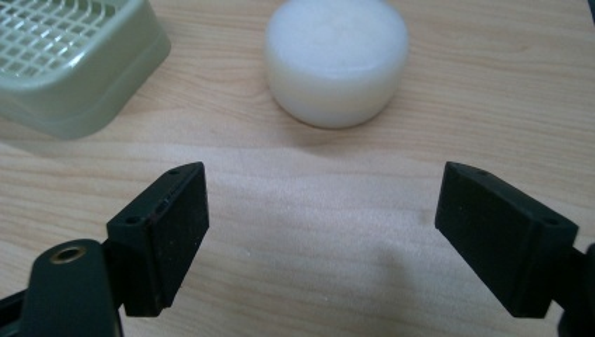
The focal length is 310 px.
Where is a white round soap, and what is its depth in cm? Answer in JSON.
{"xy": [337, 59], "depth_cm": 12.4}
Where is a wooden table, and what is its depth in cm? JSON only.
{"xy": [337, 211], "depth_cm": 12.9}
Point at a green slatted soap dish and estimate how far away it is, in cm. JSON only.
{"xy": [77, 63], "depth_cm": 13.2}
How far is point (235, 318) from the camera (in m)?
0.110
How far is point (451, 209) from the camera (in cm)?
9.0
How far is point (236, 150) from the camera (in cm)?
14.5
